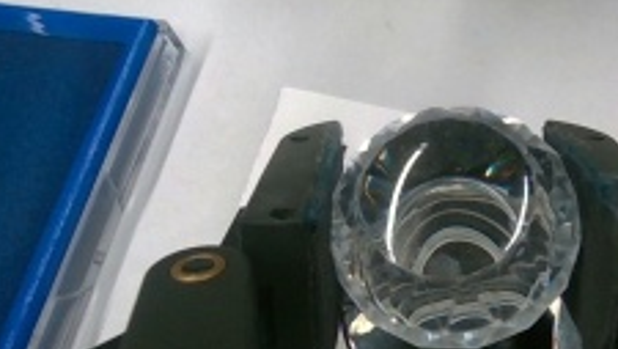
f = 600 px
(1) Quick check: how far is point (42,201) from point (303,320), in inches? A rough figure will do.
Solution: 5 in
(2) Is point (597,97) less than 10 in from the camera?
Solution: yes
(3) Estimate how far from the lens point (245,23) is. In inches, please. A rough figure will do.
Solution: 8 in
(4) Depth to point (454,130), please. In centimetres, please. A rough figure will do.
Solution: 8 cm
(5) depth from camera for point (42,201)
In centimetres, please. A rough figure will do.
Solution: 17 cm
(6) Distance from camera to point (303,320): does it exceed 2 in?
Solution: yes
